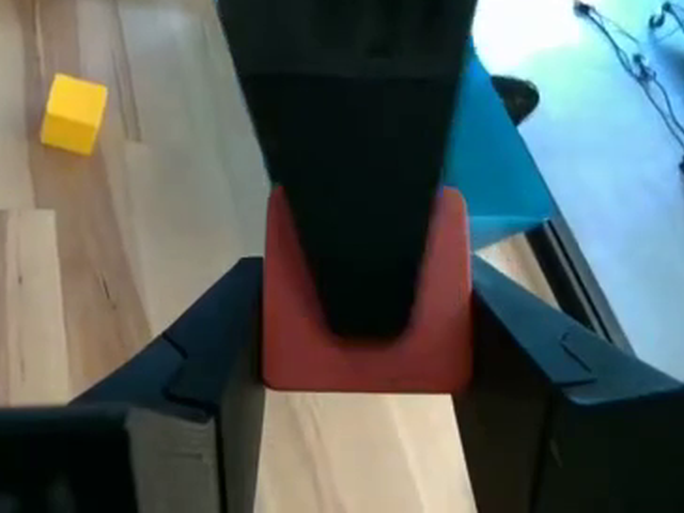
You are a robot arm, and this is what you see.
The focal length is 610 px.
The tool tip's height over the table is 0.224 m.
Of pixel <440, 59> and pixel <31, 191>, pixel <440, 59> is higher.
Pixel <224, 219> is 0.000 m above the table.
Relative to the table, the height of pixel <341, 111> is 0.265 m.
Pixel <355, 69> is 0.270 m above the table.
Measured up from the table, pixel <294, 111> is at 0.263 m.
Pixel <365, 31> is 0.274 m above the table.
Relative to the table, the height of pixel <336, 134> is 0.263 m.
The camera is 0.309 m above the table.
